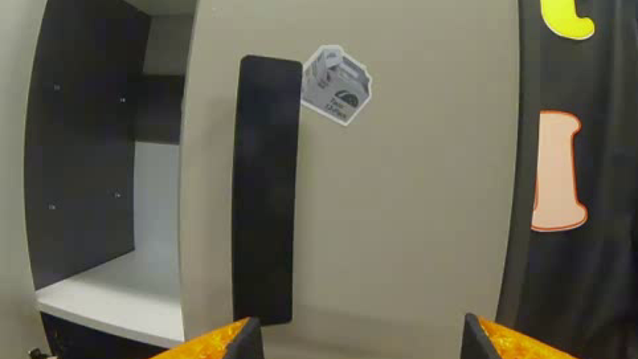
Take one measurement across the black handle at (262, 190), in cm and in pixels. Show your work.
True size ≈ 4.7 cm
Opposite edges: (231, 189), (296, 192)
Size in pixels = sqrt((296 - 231)^2 + (192 - 189)^2) = 65 px
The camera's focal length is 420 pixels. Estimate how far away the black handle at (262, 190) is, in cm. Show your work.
Distance = focal length * true size / size in pixels = 420 * 4.7 / 65 = 30.4 cm
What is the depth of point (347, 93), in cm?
32.5
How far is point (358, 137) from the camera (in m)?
0.325
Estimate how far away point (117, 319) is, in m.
0.377
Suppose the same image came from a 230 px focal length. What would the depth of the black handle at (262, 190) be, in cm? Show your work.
Distance = focal length * true size / size in pixels = 230 * 4.7 / 65 = 16.6 cm
